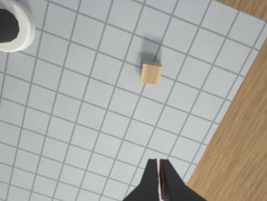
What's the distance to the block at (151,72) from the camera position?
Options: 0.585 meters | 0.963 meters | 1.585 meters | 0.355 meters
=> 0.355 meters
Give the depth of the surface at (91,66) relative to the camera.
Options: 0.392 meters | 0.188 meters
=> 0.392 meters
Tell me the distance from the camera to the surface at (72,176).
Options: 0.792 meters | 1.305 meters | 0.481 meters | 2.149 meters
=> 0.481 meters
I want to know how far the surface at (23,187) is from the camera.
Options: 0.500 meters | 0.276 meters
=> 0.500 meters
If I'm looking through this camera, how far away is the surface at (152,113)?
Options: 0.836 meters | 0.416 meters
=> 0.416 meters
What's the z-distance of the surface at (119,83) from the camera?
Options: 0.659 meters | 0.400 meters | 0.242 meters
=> 0.400 meters
